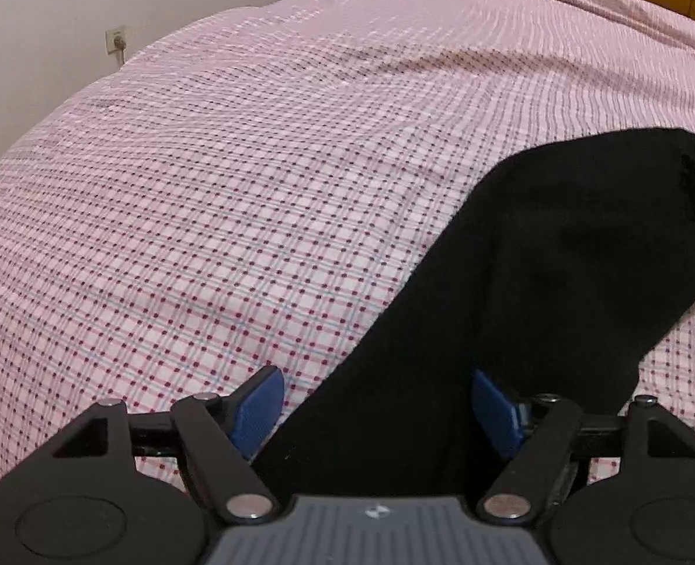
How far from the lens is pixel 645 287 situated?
0.527 feet

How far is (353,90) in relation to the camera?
30.1 cm

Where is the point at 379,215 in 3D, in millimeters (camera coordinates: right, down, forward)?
(15, -32, 207)

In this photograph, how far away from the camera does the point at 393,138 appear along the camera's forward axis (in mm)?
245

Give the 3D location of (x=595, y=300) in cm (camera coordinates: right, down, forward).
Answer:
(9.8, 0.7, 15.6)

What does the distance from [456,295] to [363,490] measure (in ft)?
0.246

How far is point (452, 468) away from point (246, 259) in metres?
0.120

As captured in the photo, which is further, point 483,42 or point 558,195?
point 483,42

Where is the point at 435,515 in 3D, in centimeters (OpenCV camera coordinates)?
(1.3, 3.5, 5.8)

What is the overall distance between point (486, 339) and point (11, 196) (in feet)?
0.987

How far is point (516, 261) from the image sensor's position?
162 millimetres

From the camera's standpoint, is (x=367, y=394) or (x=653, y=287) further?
(x=653, y=287)

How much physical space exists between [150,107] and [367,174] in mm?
186

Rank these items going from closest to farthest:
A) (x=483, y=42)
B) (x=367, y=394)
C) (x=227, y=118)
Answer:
(x=367, y=394), (x=227, y=118), (x=483, y=42)

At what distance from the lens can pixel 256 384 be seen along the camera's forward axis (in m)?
0.126

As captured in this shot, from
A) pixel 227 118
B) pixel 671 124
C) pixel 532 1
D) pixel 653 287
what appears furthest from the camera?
pixel 532 1

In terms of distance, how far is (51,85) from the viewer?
1093 millimetres

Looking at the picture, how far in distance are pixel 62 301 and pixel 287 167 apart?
0.133 metres

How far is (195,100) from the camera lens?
291mm

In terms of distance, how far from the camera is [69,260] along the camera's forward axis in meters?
0.192

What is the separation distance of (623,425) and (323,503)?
7.5cm

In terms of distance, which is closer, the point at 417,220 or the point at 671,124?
the point at 417,220

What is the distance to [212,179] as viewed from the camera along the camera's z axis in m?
0.221
